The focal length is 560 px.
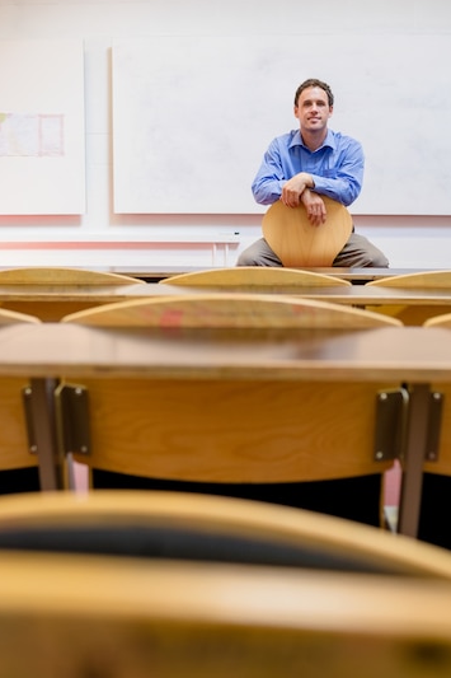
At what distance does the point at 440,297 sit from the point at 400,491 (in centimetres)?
94

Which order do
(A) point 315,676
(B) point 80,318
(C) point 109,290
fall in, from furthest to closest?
(C) point 109,290 → (B) point 80,318 → (A) point 315,676

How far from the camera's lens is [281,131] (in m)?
4.52

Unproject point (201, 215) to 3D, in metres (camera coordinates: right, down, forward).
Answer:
(-0.20, -1.01, 4.63)

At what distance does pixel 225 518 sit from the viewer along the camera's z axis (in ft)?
0.80

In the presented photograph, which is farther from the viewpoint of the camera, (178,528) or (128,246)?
(128,246)

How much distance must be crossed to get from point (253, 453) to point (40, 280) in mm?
1451

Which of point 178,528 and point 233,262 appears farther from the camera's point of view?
point 233,262

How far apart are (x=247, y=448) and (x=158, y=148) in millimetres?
4135

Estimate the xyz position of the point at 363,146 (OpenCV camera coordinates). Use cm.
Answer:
(111, -153, 449)

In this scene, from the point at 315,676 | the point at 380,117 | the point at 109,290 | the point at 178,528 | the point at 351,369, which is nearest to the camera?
the point at 315,676

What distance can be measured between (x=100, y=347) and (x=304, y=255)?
2174 mm

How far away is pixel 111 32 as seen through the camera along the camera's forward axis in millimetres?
4476

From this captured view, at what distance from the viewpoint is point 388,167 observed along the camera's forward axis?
4508 mm

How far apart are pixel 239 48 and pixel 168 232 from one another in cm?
152

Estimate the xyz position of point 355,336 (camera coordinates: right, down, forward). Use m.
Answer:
(0.21, 0.00, 0.89)

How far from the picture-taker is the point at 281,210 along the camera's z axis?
281 cm

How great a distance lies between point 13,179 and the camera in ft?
15.2

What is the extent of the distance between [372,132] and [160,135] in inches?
66.6

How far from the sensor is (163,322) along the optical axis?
974mm

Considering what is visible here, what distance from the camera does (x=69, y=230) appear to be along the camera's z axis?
4.69 m

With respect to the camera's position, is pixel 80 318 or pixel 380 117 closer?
pixel 80 318

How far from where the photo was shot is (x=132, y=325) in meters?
0.98
